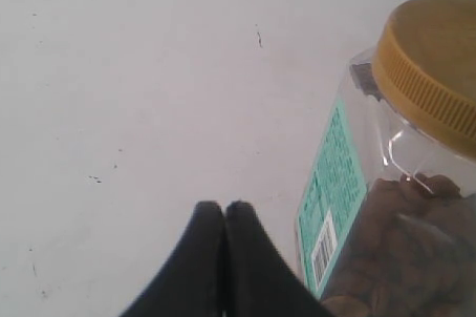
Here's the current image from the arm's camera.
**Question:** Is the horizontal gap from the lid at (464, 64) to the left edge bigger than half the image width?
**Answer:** yes

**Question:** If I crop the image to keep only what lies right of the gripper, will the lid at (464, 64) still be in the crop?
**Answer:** yes

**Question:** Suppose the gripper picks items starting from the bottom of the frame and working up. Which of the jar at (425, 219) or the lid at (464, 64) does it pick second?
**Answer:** the lid

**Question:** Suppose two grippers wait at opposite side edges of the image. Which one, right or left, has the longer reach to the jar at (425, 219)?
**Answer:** left

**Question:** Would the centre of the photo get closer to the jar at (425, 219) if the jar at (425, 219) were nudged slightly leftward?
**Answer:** yes

